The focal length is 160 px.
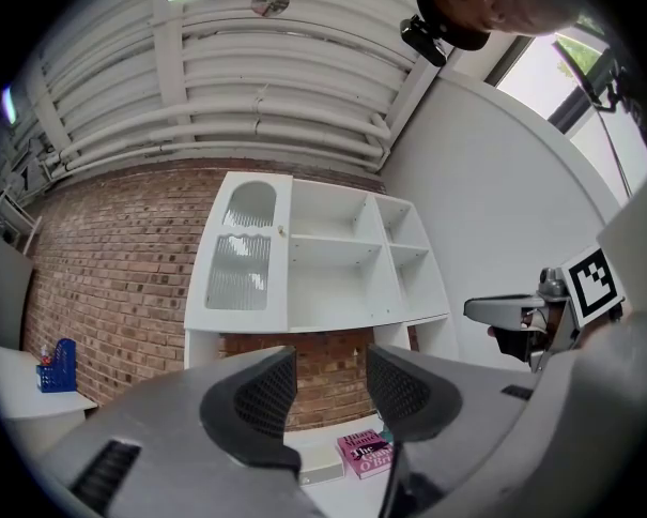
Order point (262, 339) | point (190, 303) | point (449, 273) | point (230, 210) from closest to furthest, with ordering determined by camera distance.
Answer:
1. point (190, 303)
2. point (230, 210)
3. point (262, 339)
4. point (449, 273)

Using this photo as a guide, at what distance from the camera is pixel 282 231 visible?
0.550m

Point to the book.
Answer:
[366, 452]

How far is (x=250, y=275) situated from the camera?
474 millimetres

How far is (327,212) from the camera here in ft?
2.995

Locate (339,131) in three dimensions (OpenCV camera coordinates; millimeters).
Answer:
(123, -1081, 1152)

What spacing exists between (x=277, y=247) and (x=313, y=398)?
68.6 centimetres

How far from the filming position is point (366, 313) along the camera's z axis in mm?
755

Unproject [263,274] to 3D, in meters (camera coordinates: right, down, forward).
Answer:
(-0.185, 0.047, 0.482)

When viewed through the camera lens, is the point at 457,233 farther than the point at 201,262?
Yes

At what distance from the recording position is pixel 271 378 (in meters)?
0.080

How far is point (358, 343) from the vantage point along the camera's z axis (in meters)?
0.759

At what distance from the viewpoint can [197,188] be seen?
0.921m

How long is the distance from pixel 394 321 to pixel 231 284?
0.555 metres

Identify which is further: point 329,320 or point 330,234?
point 330,234

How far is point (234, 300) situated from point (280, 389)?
0.415 meters

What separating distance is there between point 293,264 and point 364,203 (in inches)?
19.86

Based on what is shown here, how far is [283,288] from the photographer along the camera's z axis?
18.43 inches
